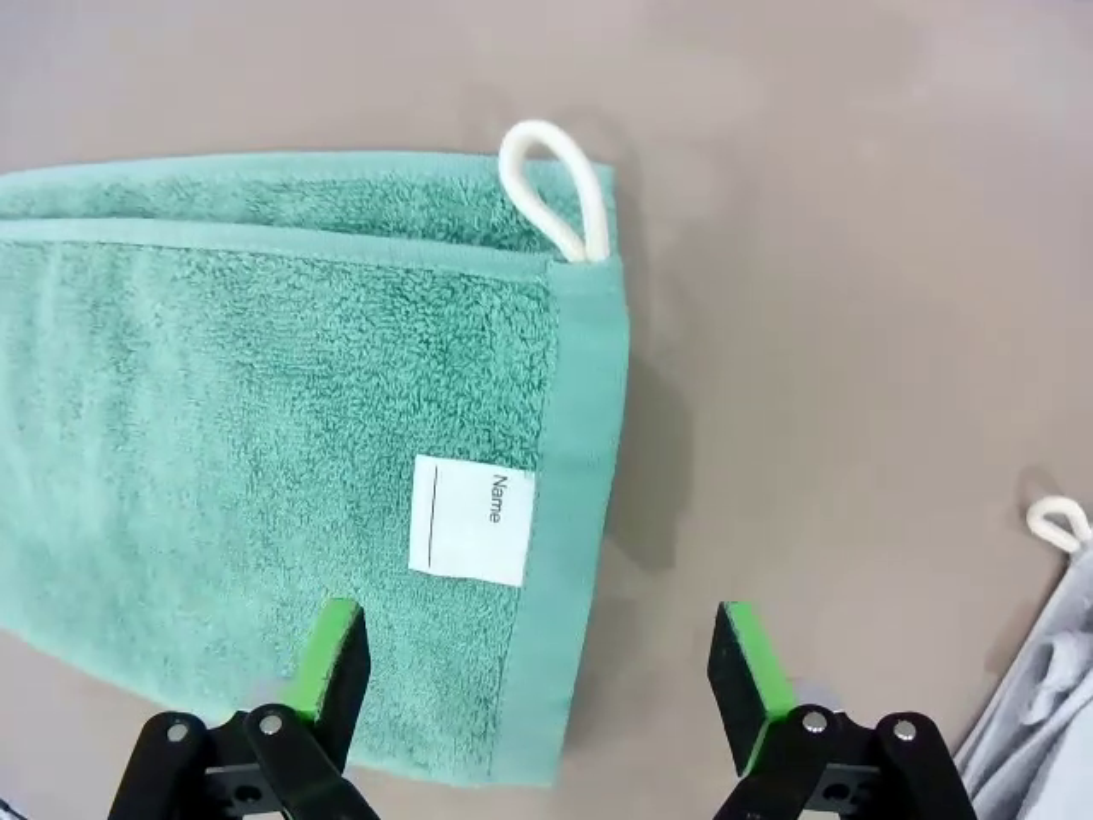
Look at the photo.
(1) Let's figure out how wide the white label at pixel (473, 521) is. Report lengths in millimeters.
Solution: About 32 millimeters, judging by the image.
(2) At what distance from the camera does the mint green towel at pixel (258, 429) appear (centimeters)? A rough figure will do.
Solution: It's about 16 centimeters away.
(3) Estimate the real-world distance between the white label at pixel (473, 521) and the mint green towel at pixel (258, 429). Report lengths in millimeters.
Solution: Somewhere around 66 millimeters.
